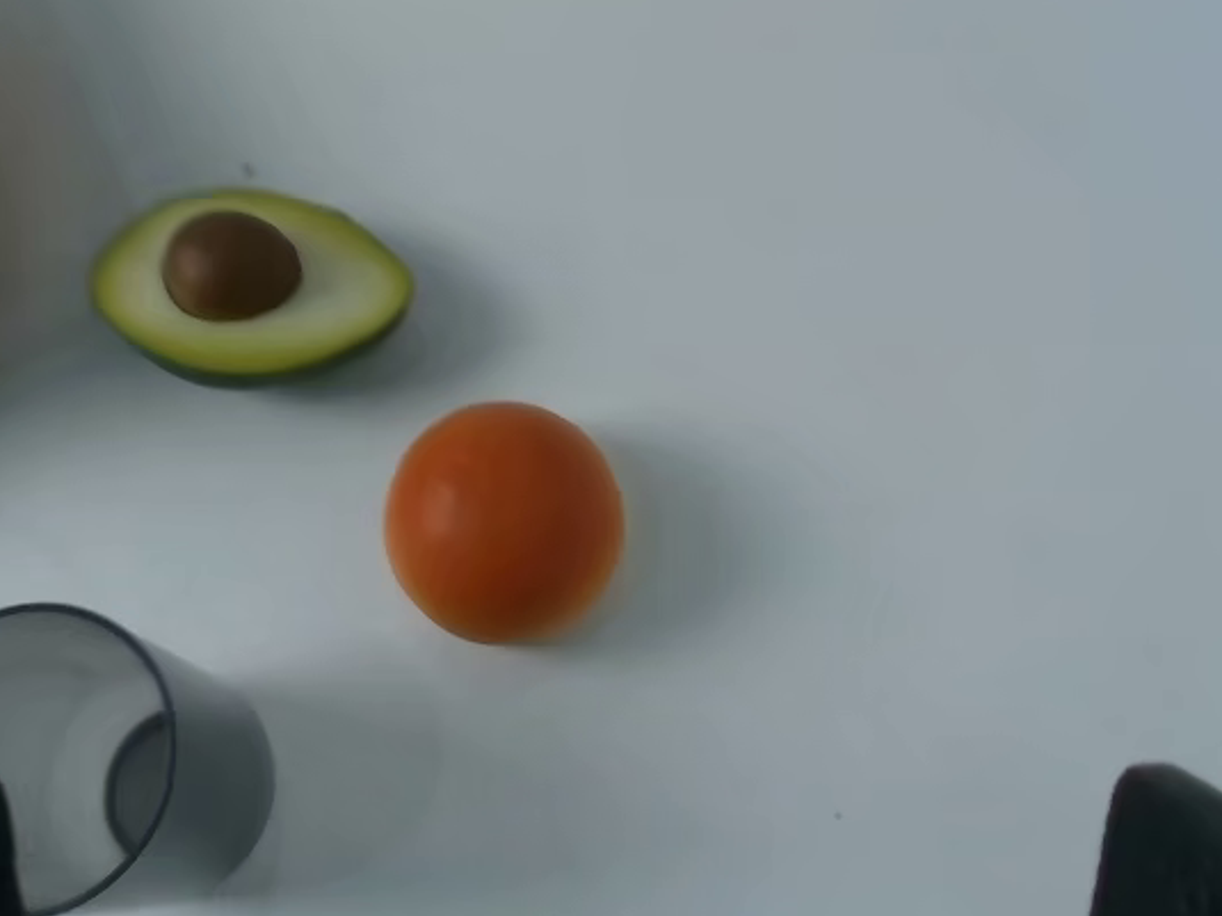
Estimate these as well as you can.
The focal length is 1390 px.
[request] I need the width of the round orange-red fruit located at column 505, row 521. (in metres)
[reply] 0.066
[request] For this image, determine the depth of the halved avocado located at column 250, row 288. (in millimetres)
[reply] 400
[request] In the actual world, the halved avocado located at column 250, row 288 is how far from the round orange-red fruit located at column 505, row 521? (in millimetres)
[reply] 106
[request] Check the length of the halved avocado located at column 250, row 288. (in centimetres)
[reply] 9.2
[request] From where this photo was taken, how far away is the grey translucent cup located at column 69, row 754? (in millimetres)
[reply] 391
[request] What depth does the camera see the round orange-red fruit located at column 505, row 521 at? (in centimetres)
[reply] 36.0
